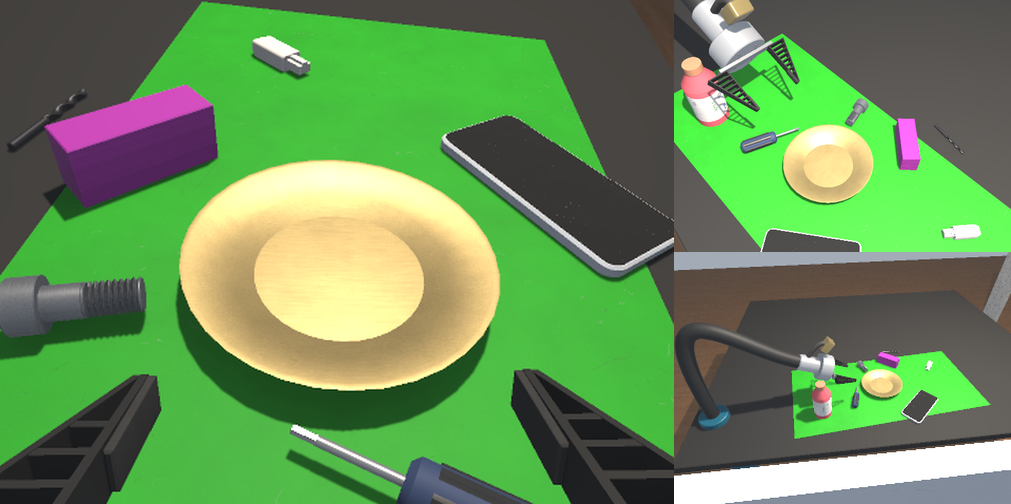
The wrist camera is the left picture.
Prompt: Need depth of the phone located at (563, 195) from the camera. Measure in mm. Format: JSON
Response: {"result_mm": 316}

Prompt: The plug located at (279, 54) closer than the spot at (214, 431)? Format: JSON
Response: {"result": false}

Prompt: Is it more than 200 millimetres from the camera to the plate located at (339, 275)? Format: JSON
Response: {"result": true}

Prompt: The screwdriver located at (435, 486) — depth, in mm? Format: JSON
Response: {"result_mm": 174}

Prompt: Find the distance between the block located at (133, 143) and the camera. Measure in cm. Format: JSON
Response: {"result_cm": 28.5}

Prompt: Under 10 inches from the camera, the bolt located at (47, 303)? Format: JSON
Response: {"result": true}

